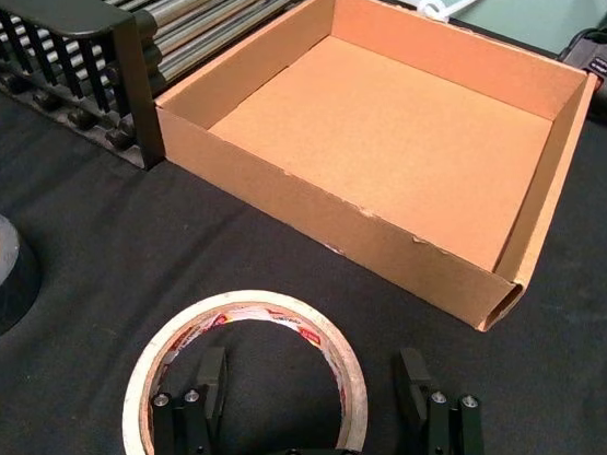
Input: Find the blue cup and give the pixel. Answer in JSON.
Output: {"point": null}
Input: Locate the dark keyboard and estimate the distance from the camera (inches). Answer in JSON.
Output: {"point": null, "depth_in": null}
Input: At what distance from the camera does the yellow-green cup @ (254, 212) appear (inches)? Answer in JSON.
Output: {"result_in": null}
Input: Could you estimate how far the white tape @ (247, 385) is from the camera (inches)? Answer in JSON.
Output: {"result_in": 6.9}
